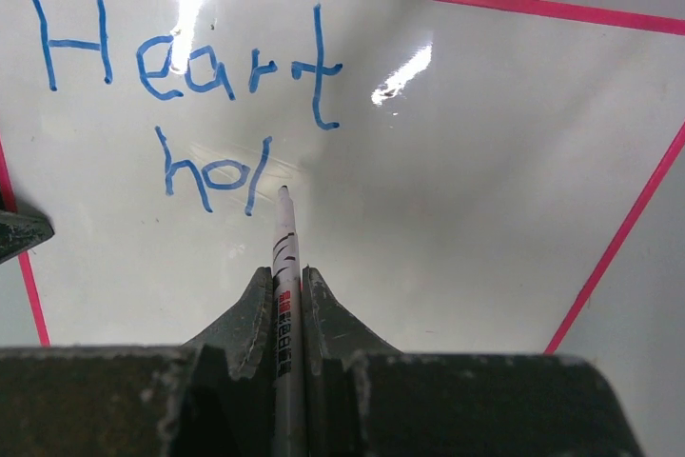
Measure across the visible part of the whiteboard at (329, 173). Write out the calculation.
Real size ≈ 34.0 cm
Opposite edges: (8, 167), (646, 180)
Size in pixels = √((646 - 8)² + (180 - 167)²) = 638 px
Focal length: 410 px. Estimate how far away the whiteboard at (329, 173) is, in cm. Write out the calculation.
Distance = focal length × real size / size in pixels = 410 × 34.0 / 638 = 21.8 cm
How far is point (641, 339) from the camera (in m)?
0.277
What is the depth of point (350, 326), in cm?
9.0
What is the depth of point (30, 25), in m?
0.183
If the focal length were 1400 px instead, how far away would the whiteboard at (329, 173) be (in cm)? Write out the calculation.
Distance = focal length × real size / size in pixels = 1400 × 34.0 / 638 = 74.6 cm
